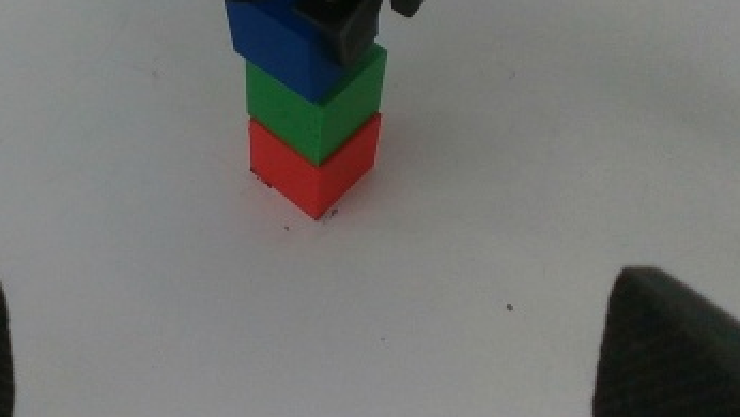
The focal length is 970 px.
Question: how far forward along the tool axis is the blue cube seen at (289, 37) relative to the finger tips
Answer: 0.285 metres

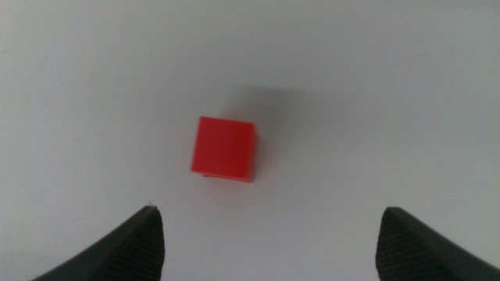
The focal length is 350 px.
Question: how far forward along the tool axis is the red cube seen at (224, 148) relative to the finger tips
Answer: 0.163 metres

